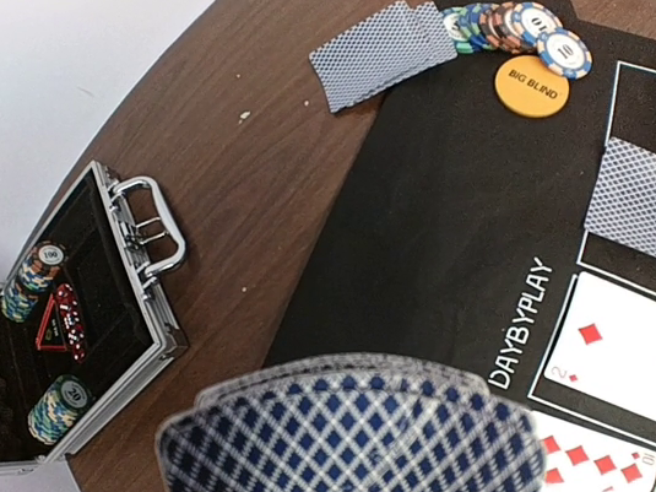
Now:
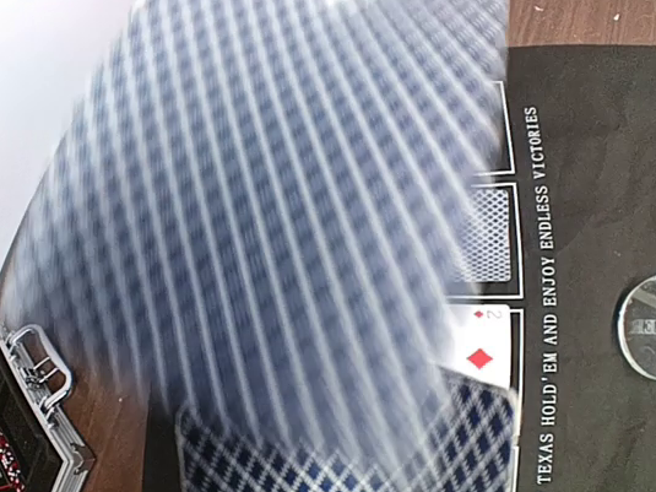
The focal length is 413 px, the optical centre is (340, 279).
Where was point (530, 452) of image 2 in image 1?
out of view
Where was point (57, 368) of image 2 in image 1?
[166, 233]
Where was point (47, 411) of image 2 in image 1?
[146, 280]
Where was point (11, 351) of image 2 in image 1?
[113, 200]
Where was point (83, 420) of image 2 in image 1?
[184, 300]
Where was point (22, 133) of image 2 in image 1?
out of view
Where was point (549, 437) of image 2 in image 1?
out of view
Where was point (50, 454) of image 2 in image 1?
[139, 331]
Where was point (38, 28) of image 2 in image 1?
out of view
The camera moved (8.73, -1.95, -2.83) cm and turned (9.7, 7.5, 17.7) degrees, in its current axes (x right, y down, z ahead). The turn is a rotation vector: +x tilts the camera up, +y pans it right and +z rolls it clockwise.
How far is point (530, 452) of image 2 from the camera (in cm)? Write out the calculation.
Match in image 1: out of view, so can't triangulate
Depth ≈ 19.6 cm
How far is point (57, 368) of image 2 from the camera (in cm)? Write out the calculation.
Match in image 1: (166, 233)
Lens distortion: too large to triangulate
Depth ≈ 31.3 cm
